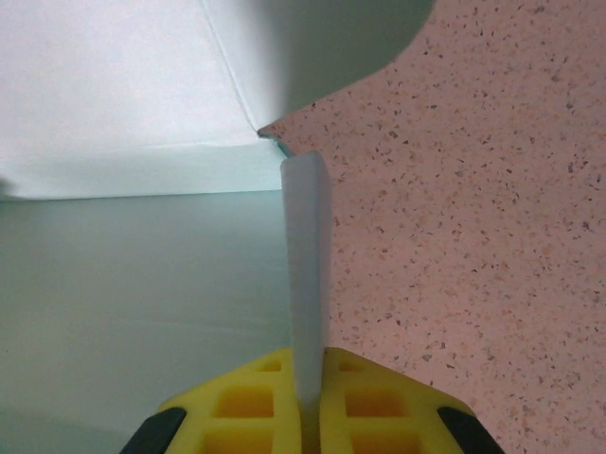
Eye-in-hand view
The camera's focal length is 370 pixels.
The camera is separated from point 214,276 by 15.1cm.
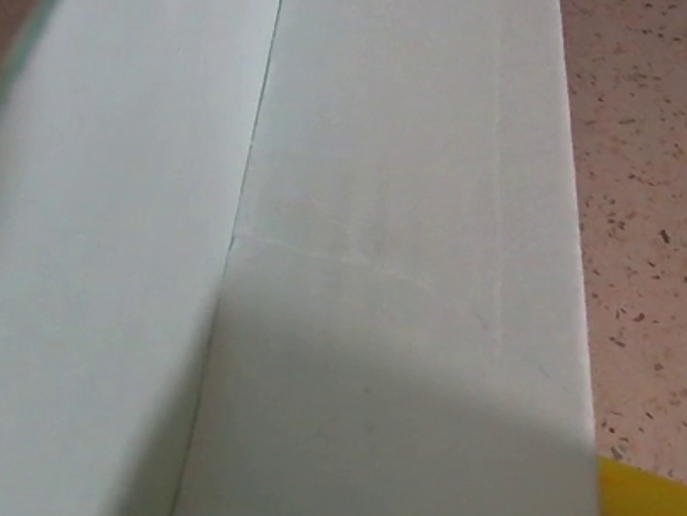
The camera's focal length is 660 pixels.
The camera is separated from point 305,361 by 6.6cm.
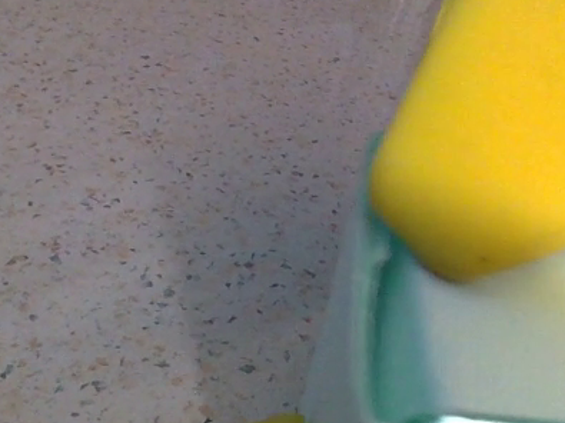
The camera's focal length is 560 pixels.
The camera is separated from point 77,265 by 17.3cm.
